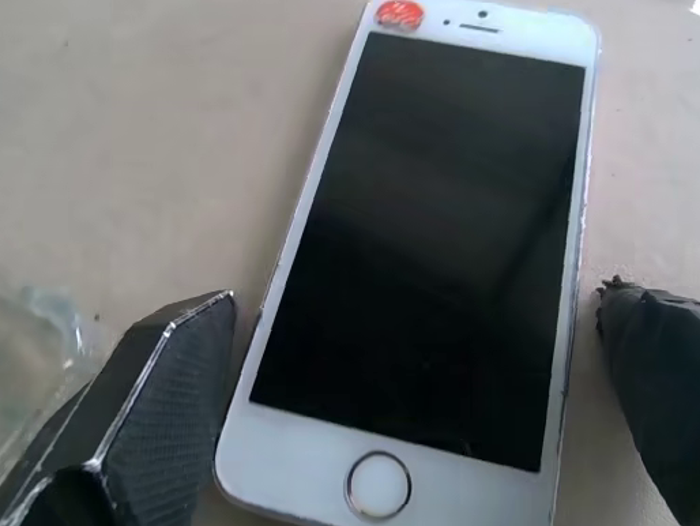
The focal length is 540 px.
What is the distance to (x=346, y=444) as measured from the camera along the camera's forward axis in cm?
8.5

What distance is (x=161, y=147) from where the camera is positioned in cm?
12.1

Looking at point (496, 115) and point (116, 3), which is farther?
point (116, 3)

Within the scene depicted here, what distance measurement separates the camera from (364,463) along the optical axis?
84 mm

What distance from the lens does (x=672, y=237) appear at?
106 millimetres

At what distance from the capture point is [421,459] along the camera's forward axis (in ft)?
0.27

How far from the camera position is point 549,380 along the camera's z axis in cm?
8.8

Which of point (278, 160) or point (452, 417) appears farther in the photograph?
point (278, 160)

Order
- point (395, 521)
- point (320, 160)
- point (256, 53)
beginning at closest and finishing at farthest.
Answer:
point (395, 521) → point (320, 160) → point (256, 53)

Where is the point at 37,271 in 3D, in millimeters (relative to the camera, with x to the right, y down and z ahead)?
(-63, 2, 109)

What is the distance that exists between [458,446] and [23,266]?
3.60 inches

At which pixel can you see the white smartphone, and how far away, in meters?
[435, 266], 0.097 meters

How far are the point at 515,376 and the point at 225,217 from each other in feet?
0.21

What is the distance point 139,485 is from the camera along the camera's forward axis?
0.06 meters

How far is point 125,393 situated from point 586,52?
11.3 cm

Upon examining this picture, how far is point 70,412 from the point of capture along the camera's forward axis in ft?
0.21

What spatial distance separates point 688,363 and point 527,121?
0.193 ft

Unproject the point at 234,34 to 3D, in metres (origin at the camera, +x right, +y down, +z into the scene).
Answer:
(-0.028, -0.057, 0.134)
